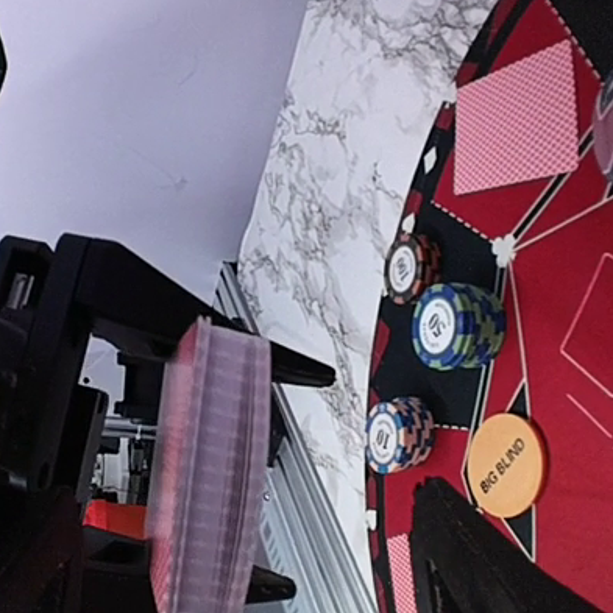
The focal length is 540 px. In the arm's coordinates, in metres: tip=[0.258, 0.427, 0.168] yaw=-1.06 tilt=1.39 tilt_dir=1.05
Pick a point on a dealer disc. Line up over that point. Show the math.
Dealer disc: at (506, 464)
Going straight down, the gripper lands at: (247, 513)
Gap right in the image ~ -0.078 m, after correcting for the viewing angle (in raw pixels, the point is right of the landing spot)
Gap up in the image ~ 0.017 m
Image right, in the arm's axes = (cos(yaw), sin(yaw)) = (cos(-1.06), sin(-1.06)) = (0.489, -0.872)
Image up, in the arm's axes = (-sin(yaw), cos(yaw)) = (0.872, 0.489)
Move = gap right * image right + gap up * image up = -0.078 * (0.489, -0.872) + 0.017 * (0.872, 0.489) = (-0.023, 0.076) m
Goal = tip + move = (0.258, 0.427) + (-0.023, 0.076) = (0.235, 0.503) m
Length of the move = sqrt((-0.023)**2 + 0.076**2) = 0.079 m
Lined up before the move (within 0.02 m)? 0.079 >= 0.02, so no
